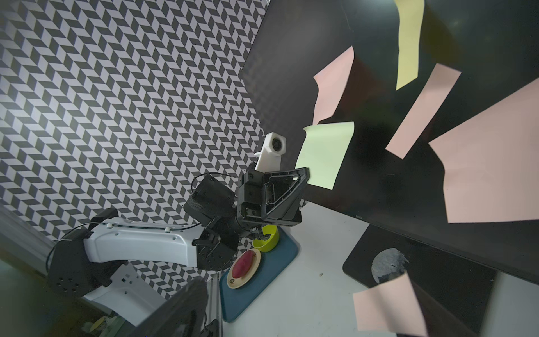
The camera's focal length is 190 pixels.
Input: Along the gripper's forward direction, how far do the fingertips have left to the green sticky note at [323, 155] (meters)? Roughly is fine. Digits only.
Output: 0.16
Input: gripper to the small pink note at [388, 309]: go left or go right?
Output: right
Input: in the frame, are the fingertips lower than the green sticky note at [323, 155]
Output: yes
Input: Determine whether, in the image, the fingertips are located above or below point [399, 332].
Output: above
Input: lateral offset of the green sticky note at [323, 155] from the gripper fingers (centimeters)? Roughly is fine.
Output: 5 right
